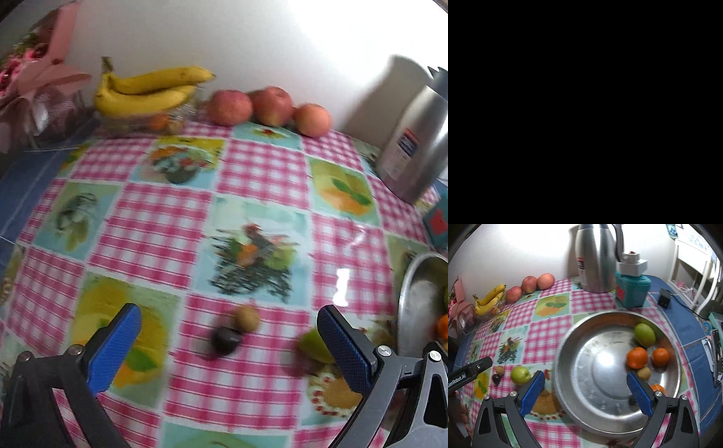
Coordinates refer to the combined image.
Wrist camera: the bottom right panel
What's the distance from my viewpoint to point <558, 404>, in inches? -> 6.2
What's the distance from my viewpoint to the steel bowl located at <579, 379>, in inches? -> 7.0
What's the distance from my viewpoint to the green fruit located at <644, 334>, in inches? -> 6.8
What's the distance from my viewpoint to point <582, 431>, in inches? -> 5.0
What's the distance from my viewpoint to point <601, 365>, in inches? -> 7.4
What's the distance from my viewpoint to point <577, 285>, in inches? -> 13.7
